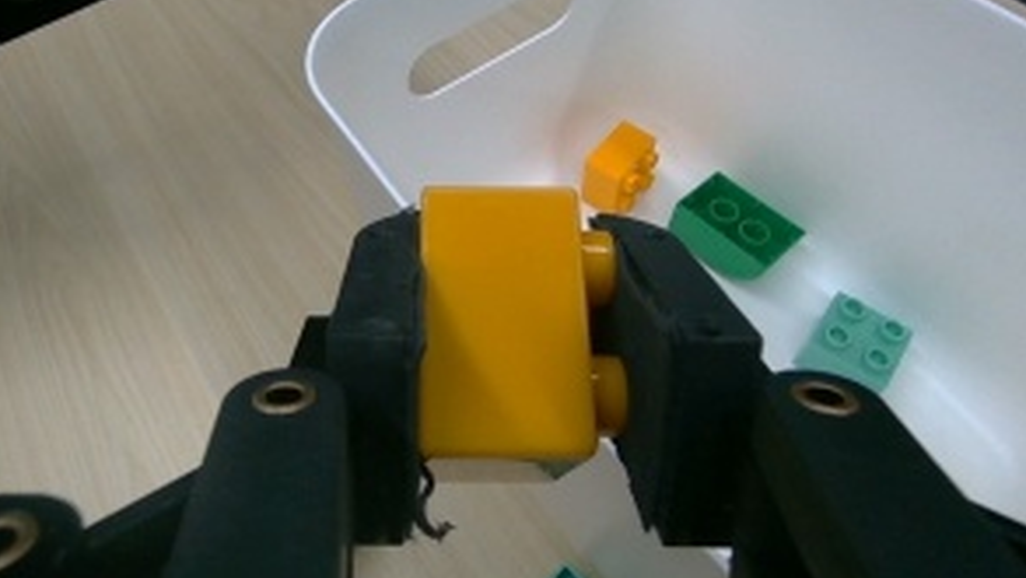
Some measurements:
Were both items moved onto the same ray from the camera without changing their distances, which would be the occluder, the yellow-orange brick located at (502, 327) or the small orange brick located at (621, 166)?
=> the yellow-orange brick
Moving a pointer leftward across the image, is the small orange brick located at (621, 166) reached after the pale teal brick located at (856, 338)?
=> yes
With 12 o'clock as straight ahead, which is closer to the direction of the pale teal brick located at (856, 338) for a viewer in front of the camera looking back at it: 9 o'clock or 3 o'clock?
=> 9 o'clock
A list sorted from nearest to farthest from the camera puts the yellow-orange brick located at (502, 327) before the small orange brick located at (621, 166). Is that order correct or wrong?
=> correct
